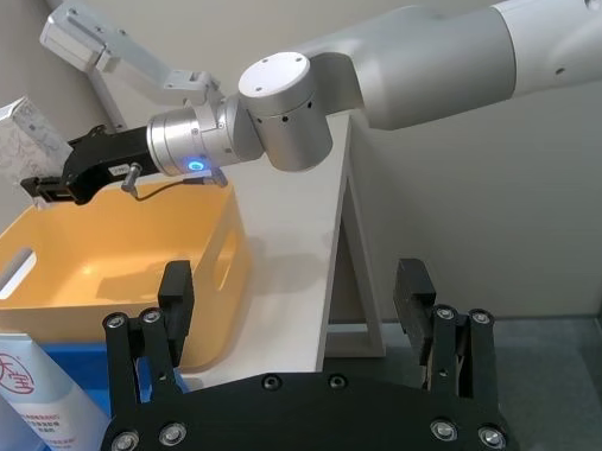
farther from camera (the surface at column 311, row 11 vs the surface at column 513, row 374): surface at column 513, row 374
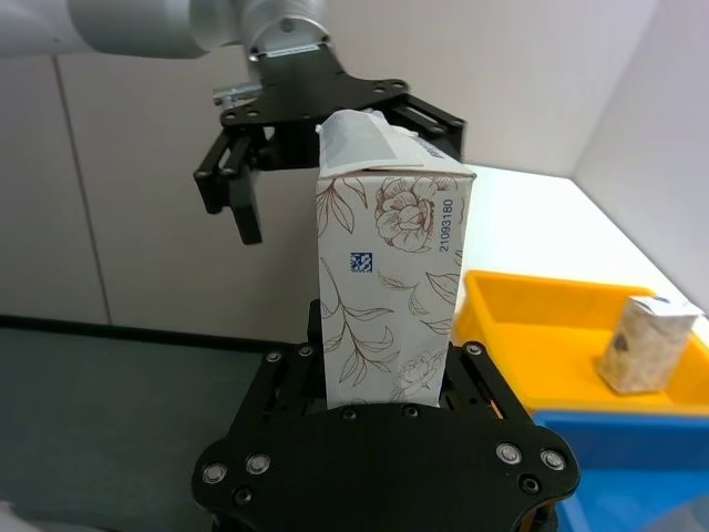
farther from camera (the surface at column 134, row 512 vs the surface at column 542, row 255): surface at column 134, row 512
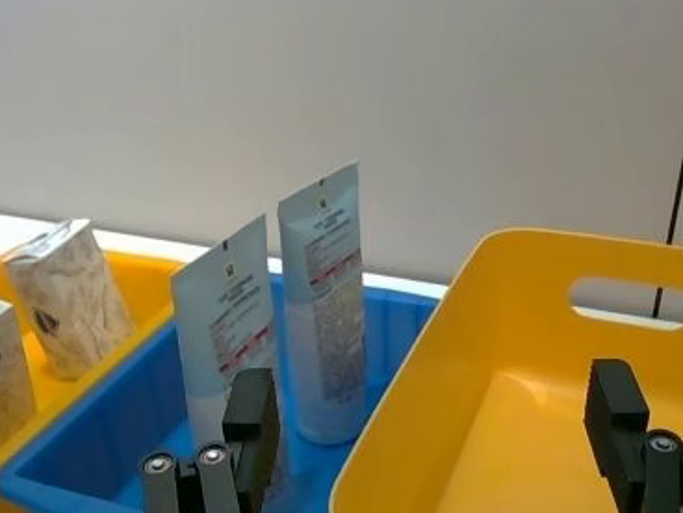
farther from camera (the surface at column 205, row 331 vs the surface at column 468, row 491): surface at column 468, row 491
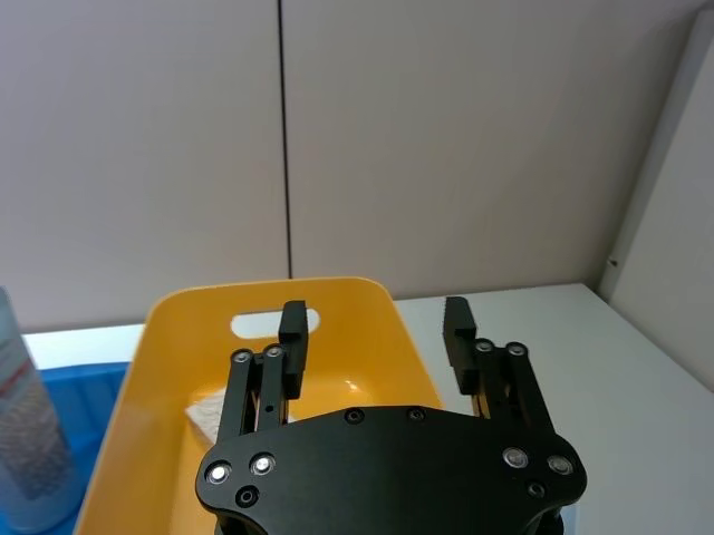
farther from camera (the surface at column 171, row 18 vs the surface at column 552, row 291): surface at column 552, row 291
